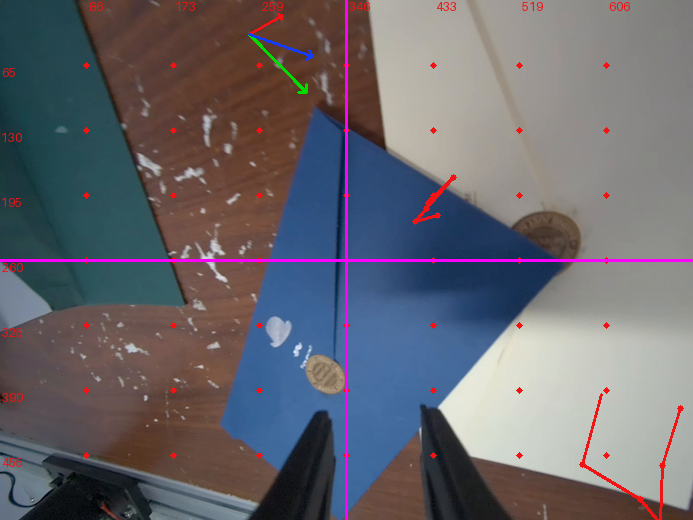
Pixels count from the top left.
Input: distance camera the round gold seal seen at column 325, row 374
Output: About 16.6 centimeters
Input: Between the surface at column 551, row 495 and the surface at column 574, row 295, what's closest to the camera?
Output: The surface at column 574, row 295
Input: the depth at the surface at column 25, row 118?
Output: About 21.1 centimeters
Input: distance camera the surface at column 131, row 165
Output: About 18.9 centimeters
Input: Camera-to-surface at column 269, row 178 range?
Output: About 15.2 centimeters
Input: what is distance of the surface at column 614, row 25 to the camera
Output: About 8.5 centimeters
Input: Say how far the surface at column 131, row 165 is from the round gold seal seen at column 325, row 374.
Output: About 17.0 centimeters
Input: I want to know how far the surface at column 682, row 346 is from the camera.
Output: About 9.6 centimeters
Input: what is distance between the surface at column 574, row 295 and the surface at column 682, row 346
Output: About 3.7 centimeters
